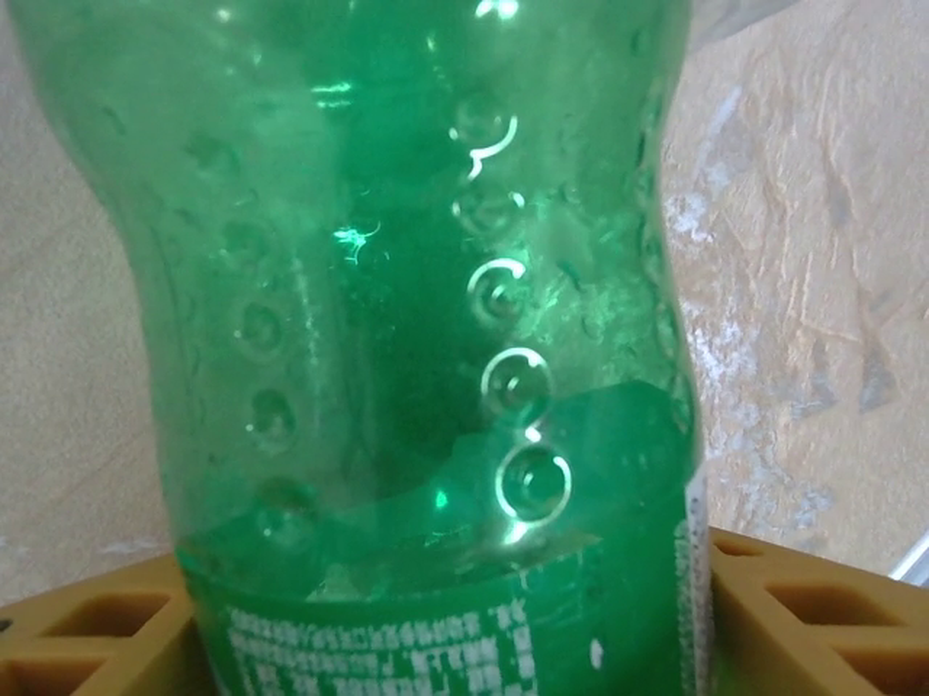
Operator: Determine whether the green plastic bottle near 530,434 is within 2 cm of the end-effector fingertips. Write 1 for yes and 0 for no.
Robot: 0
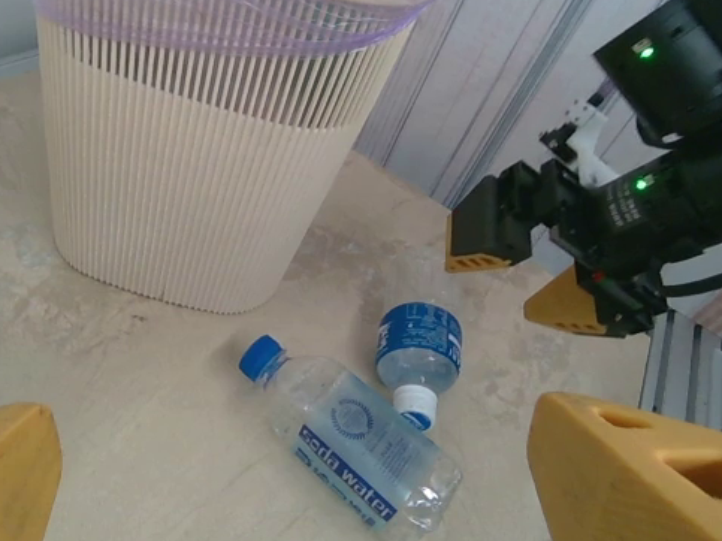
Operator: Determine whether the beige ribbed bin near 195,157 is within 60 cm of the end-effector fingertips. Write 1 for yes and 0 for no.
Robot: 1
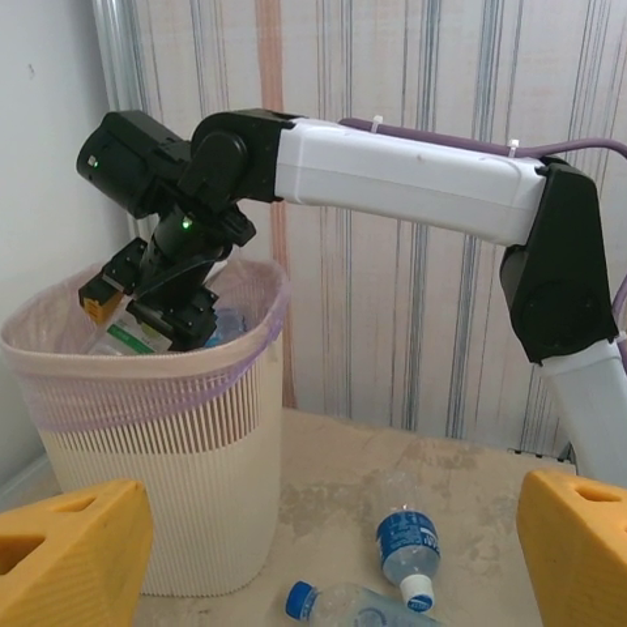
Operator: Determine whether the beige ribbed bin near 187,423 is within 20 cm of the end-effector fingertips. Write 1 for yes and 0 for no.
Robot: 0
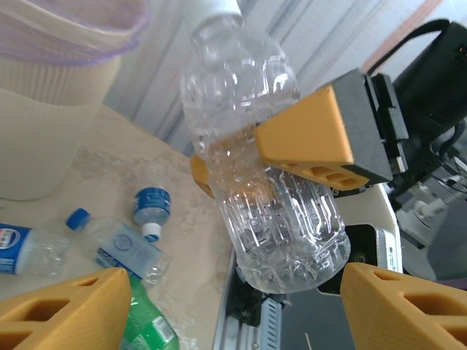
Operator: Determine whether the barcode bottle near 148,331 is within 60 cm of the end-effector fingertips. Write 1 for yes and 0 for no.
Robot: 1
